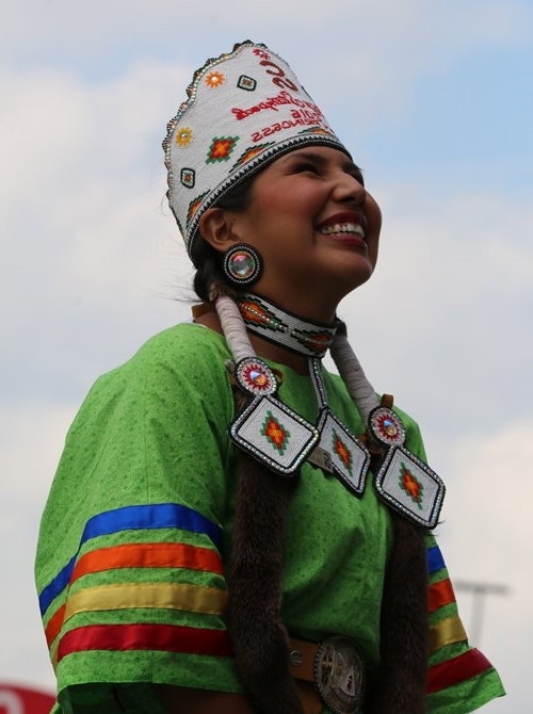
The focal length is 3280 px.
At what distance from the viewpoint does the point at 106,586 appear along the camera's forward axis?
19.9 feet

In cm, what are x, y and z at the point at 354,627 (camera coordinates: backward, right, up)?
(-662, 18, -55)

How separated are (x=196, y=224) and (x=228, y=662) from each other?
1.54m

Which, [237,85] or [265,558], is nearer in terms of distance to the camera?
[265,558]

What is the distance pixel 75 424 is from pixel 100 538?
0.82 metres

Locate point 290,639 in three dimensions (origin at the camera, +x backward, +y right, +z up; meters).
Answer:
(-6.45, 0.05, -0.56)

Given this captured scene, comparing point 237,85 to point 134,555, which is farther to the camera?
point 237,85

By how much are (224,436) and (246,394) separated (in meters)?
0.15

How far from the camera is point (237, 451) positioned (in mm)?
6586

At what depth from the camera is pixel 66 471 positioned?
688 centimetres

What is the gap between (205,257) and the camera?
24.3 ft

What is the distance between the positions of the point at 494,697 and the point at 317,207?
127 cm

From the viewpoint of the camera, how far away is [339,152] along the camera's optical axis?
24.3 ft

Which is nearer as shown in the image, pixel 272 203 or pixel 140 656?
pixel 140 656

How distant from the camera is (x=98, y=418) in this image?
6851mm

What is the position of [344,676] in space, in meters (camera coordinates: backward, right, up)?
(-6.63, 0.16, -0.65)

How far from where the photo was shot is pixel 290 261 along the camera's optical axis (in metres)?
6.99

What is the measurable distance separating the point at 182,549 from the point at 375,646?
0.79 meters

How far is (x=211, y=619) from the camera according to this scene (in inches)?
241

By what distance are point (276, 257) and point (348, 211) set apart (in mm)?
190

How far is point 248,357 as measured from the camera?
22.3ft
